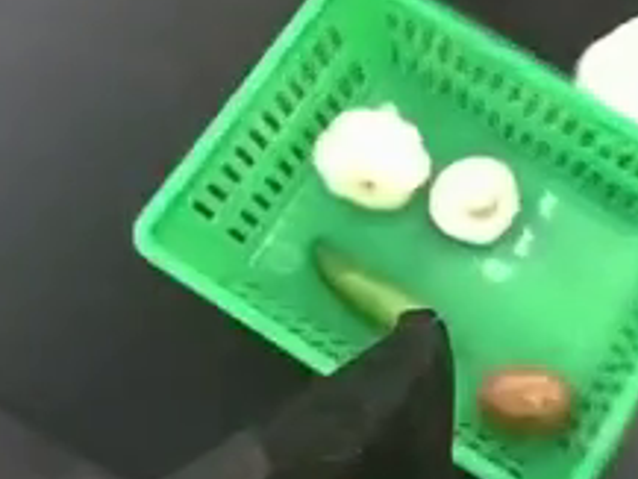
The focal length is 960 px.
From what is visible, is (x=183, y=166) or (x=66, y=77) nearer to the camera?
(x=183, y=166)

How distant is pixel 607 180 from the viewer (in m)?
0.313

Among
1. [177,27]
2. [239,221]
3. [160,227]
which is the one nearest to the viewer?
[160,227]

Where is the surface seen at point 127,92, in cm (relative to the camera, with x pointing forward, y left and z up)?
(38.0, 6.8, 5.5)

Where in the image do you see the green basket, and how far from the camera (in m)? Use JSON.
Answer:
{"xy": [448, 236], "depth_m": 0.337}

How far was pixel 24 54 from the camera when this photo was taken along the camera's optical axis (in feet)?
1.287

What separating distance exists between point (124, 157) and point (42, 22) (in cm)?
6.6

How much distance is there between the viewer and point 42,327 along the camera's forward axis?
36.4 cm

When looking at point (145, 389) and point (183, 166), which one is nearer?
point (183, 166)

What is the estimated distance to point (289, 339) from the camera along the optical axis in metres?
0.283

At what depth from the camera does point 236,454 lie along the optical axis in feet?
0.249

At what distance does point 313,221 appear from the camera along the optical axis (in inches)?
13.71

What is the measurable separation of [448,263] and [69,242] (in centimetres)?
13.6

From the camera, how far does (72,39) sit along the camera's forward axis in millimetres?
390

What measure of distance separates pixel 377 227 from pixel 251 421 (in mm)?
78

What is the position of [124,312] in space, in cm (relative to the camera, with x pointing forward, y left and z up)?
(36.0, 6.4, -2.5)

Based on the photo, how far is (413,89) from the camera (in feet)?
1.148

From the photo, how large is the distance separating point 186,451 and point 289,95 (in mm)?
125
